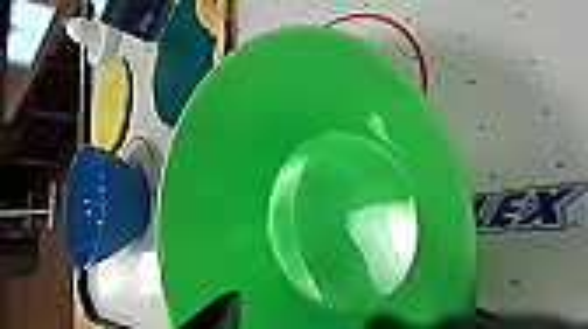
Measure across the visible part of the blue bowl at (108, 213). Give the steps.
Physical span ~ 12.3 cm
Opposite edges: (108, 152), (108, 257)
Span in the image = 257 - 152 = 105 px
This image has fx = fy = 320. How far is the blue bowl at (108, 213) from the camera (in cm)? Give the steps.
Distance = focal length * physical span / span in the image = 320 * 12.3 / 105 = 37.5 cm
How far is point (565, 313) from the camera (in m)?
0.133
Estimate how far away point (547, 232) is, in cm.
13.9
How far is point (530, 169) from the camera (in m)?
0.145
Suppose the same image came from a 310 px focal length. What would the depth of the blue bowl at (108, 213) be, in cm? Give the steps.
Distance = focal length * physical span / span in the image = 310 * 12.3 / 105 = 36.3 cm
